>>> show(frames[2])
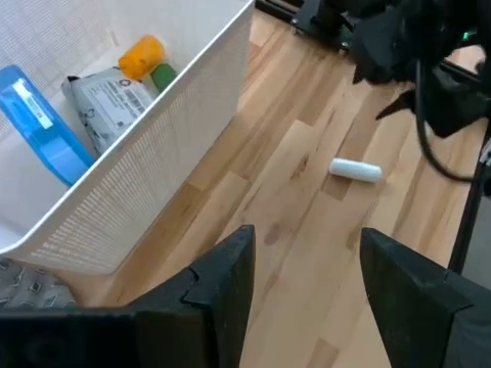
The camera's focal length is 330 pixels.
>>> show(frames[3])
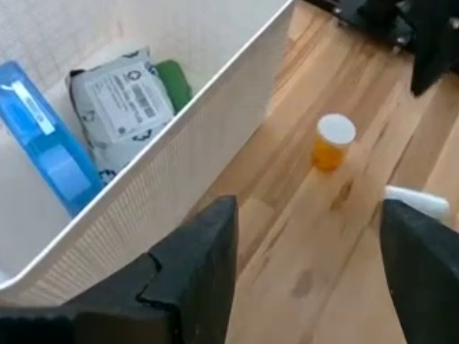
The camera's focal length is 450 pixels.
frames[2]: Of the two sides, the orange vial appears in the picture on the left.
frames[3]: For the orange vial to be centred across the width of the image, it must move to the left.
